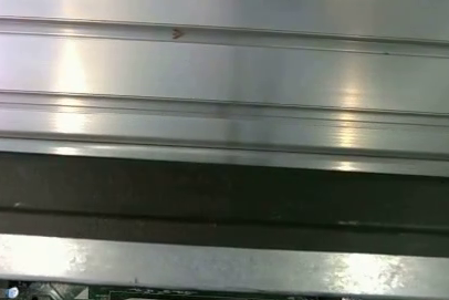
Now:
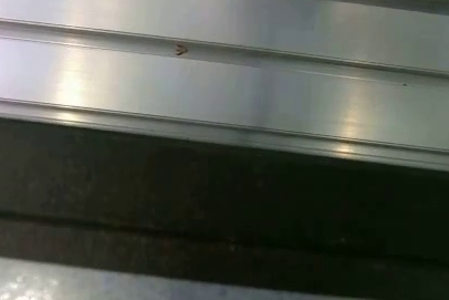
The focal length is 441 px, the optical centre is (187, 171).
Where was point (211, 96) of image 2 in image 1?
[207, 76]
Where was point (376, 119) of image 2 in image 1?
[359, 87]
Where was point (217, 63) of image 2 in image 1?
[211, 45]
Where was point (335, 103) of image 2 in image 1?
[321, 75]
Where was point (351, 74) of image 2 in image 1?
[335, 47]
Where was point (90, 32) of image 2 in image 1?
[88, 23]
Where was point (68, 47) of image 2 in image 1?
[73, 38]
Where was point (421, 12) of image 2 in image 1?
out of view
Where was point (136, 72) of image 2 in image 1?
[137, 58]
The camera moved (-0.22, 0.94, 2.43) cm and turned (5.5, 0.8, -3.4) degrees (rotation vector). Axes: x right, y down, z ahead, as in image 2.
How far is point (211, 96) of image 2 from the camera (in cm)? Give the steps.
In image 1: (207, 76)
Lens distortion: small
Corrected for the turn = (207, 76) rotated by (-5.5, -0.8, 3.4) degrees = (205, 121)
Disparity in y = 121 - 96 = 25 px
Pixels from centre = 121 - 171 = -50 px
Depth = (focal length * move down - pixels from centre * move ahead) / disparity = (441 * 0.94 - (-50) * 2.43) / 25 = (414.54 - (-121.5)) / 25 = 536.04 / 25 = 21.4 cm
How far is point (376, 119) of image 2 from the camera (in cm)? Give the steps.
In image 1: (359, 87)
Lens distortion: small
Corrected for the turn = (359, 87) rotated by (-5.5, -0.8, 3.4) degrees = (353, 140)
Disparity in x = 353 - 376 = -23 px
Pixels from centre = 353 - 187 = 166 px
Depth = (focal length * move right - pixels from centre * move ahead) / disparity = (441 * (-0.22) - 166 * 2.43) / (-23) = (-97.02 - 403.38) / (-23) = -500.4 / (-23) = 21.8 cm
